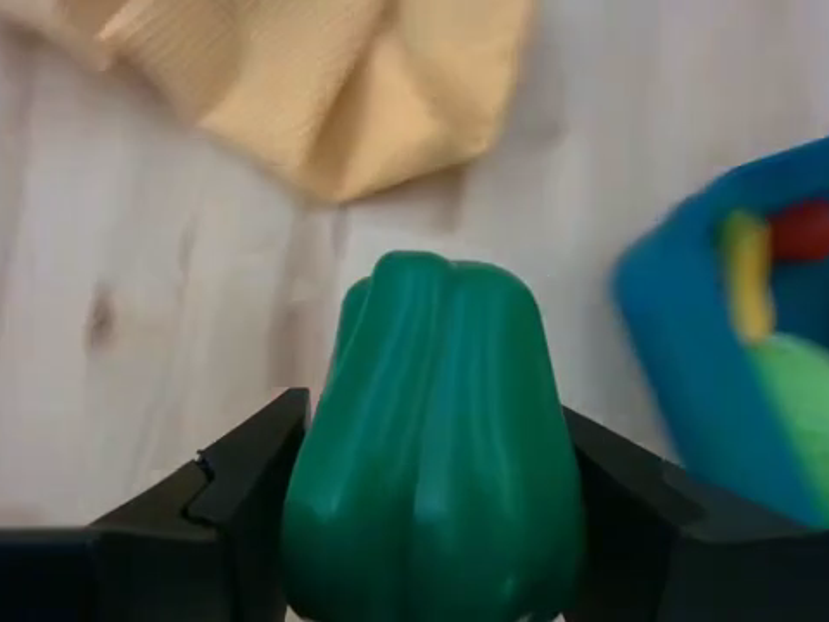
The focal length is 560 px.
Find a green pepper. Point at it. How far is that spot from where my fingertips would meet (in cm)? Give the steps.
Where the fingertips would meet: pixel (410, 413), depth ≈ 11.0 cm
Green pepper: pixel (432, 524), depth ≈ 6.5 cm
Ahead = object depth - fingertip depth = 6.5 - 11.0 = -4.5 cm
Right of the fingertips ≈ -0.1 cm
Down from the fingertips ≈ 0.5 cm
Total distance = √(ahead² + right² + down²) = √((-4.5)² + (-0.1)² + 0.5²) = 4.5 cm
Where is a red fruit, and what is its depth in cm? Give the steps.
Location: (809, 227)
Edge pixels: (807, 201), (812, 260)
Apparent span = √((812 - 807)² + (260 - 201)²) = 59 px
Real span ≈ 2.3 cm
Distance = focal length · real span / apparent span = 560 · 2.3 / 59 = 21.8 cm
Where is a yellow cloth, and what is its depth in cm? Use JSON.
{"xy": [351, 88], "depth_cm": 20.8}
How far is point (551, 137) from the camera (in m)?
0.24
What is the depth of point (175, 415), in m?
0.22
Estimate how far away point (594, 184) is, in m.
0.24
